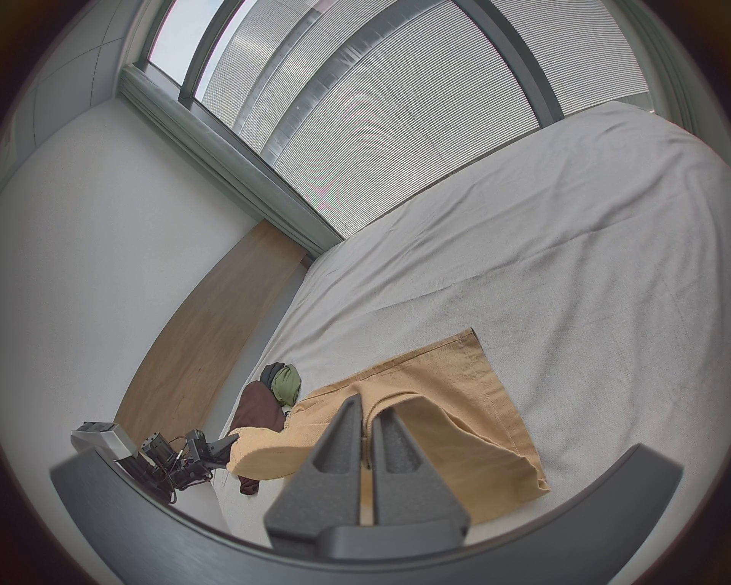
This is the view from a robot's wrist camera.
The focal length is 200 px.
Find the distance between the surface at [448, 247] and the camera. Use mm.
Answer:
about 459 mm
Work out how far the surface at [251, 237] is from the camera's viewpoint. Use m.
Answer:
about 1.131 m
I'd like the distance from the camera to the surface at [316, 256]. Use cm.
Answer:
about 138.0 cm
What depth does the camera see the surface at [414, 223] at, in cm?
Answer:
about 68.8 cm
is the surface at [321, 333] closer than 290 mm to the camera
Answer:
no
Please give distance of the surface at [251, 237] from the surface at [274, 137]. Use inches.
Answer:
about 25.2 in
